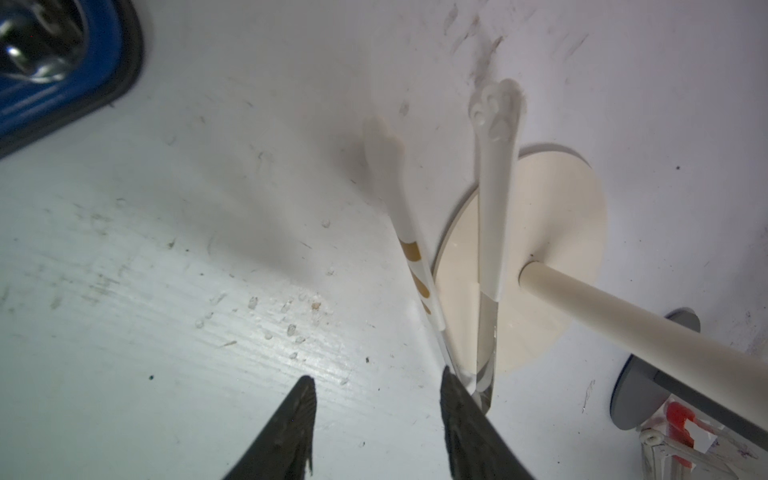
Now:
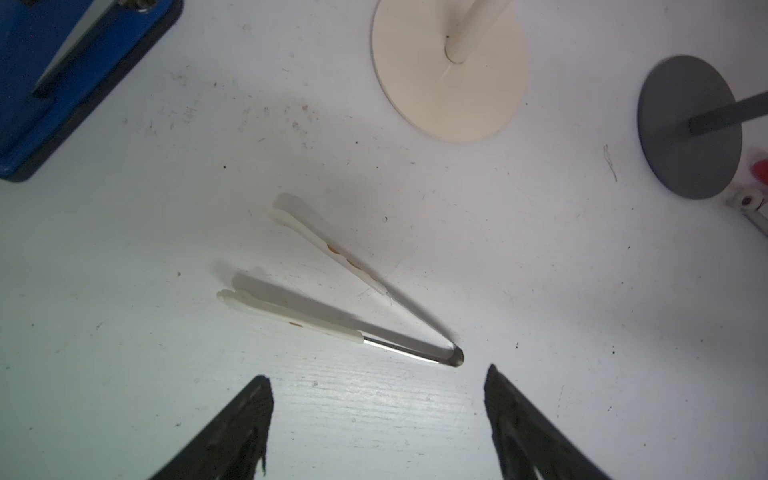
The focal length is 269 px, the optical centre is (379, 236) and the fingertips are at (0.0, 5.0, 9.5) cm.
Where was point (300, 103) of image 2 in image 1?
[311, 299]
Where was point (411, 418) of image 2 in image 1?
out of view
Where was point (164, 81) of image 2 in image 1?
[59, 218]
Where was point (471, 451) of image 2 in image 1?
out of view
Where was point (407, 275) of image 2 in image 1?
out of view
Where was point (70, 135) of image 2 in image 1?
out of view
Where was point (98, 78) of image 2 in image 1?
out of view
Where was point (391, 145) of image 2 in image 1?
[408, 367]
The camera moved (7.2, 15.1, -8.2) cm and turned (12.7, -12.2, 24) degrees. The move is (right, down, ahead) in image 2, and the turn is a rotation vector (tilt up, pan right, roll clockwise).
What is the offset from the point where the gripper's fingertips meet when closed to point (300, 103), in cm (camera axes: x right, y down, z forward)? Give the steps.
Same point in image 1: (311, 299)
Lens distortion: small
With the camera's turn undone = (311, 299) rotated by (-12.7, 12.2, -24) degrees = (411, 375)
Parallax in y = 375 − 103 = 272 px
Pixels from centre = 375 − 236 = 139 px
Depth = (focal length × move down − pixels from centre × move ahead) ÷ parallax = (269 × 15.1 − 139 × (-8.2)) ÷ 272 = (4061.9 − (-1139.8)) ÷ 272 = 5201.7 ÷ 272 = 19.1 cm
Right of the camera ≈ -5.6 cm
Down from the camera ≈ -8.8 cm
Offset = (right, down, depth) − fingertips = (-5.6, -8.8, 19.1) − (0.0, 5.0, 9.5) = (-5.6, -13.8, 9.6) cm
Would closing now pinch that exact spot? no
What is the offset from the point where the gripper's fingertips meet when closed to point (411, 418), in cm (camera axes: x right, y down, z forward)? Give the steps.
Same point in image 1: out of view, so can't triangulate
Depth by eye ≈ 20.9 cm
Right of the camera ≈ 2.5 cm
Down from the camera ≈ 13.2 cm
Offset = (right, down, depth) − fingertips = (2.5, 13.2, 20.9) − (0.0, 5.0, 9.5) = (2.5, 8.2, 11.4) cm
Would closing now pinch that exact spot? no
